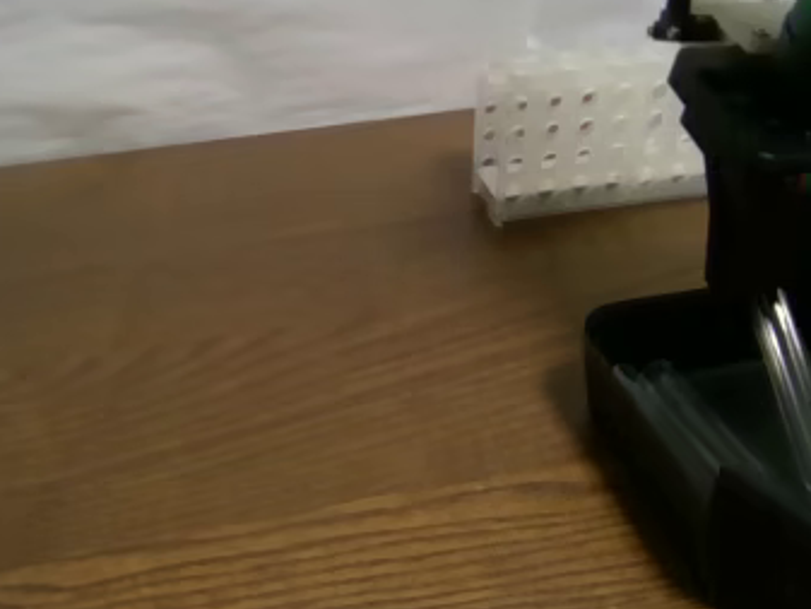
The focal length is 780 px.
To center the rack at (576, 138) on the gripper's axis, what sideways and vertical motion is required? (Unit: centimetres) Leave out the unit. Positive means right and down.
[14.6, 8.9]
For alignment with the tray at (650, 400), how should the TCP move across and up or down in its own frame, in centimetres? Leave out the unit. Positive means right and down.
[12.1, 11.7]
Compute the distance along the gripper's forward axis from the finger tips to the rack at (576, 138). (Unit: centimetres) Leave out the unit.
38.3
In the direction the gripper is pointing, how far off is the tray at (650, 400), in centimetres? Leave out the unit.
16.8
